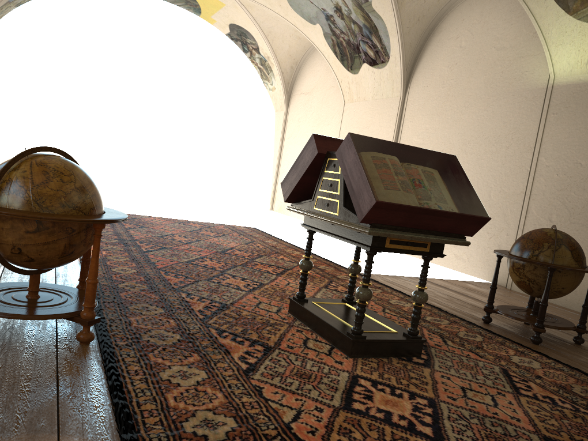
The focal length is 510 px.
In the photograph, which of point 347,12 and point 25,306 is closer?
point 25,306

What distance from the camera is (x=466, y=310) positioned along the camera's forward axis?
24.4 feet

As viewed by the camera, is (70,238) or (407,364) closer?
(70,238)

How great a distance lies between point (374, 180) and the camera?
419cm

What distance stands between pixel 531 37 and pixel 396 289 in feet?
20.8

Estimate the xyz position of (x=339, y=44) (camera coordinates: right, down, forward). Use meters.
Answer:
(1.40, -5.37, 15.72)

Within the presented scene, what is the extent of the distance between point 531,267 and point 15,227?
5576 mm

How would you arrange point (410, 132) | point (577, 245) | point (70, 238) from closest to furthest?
point (70, 238) < point (577, 245) < point (410, 132)

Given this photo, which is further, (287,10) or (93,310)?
(287,10)

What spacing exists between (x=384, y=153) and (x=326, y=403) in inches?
86.4

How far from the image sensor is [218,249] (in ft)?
30.0

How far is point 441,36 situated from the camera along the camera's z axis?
13040 mm

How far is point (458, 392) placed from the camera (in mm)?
4059

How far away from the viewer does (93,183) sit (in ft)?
13.2

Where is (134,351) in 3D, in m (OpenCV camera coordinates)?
(-1.20, 0.99, 3.84)

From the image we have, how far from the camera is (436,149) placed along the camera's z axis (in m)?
12.7

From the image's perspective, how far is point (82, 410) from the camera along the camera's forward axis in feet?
9.54

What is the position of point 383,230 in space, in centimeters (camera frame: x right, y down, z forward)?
(75, 8, 425)

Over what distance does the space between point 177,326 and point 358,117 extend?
1253cm

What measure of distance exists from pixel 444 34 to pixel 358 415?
38.6ft

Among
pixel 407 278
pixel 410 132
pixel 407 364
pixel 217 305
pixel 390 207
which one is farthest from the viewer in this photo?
pixel 410 132

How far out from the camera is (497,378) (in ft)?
14.9

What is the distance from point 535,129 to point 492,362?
6704 mm
